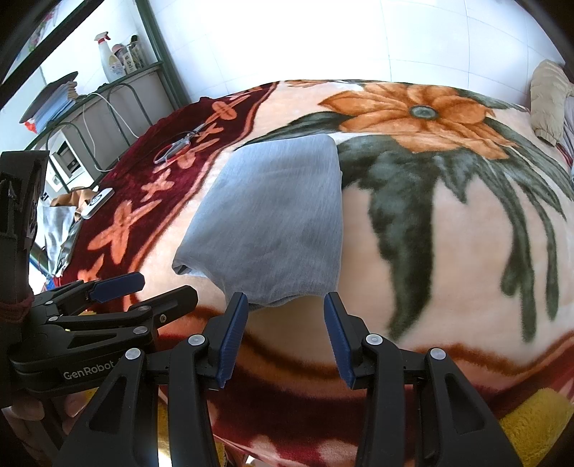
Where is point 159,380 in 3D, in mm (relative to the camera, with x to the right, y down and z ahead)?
(-48, 52, 61)

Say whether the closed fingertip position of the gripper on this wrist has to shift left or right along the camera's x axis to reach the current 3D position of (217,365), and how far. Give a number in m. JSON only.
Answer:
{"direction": "left", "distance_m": 0.026}

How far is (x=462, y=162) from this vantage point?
23.0 cm

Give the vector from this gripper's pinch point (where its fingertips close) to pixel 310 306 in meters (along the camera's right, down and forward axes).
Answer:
(0.018, 0.017, 0.045)

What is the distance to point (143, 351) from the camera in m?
0.065

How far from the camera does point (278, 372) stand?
0.151m

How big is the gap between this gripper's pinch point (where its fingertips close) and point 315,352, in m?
0.058

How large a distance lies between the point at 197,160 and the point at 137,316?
1.329 ft

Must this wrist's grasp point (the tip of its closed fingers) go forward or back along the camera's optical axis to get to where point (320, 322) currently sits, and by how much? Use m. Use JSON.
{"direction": "forward", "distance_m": 0.036}

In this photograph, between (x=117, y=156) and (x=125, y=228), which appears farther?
(x=117, y=156)

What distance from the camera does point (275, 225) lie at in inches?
7.42

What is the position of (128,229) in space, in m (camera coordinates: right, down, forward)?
(-0.278, -0.021, 0.313)

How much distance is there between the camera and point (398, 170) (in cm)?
24.3

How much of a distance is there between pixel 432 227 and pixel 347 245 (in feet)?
0.297

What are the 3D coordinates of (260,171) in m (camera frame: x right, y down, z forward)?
(-0.031, -0.084, 0.254)

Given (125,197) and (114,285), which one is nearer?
(114,285)

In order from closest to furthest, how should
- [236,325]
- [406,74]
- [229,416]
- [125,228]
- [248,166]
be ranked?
[236,325] → [229,416] → [248,166] → [125,228] → [406,74]

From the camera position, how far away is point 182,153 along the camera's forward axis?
1.570 feet

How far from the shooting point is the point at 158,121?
59.6cm

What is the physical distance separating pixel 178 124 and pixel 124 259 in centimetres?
53.2

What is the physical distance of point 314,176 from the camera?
0.216 meters

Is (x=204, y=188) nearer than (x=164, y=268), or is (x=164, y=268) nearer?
(x=164, y=268)

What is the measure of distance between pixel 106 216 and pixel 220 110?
1.547ft

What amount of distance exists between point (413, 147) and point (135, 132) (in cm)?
86.8

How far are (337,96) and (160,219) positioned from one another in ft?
1.693

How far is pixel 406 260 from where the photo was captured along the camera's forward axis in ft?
0.574

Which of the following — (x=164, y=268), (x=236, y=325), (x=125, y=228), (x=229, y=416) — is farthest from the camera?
(x=125, y=228)
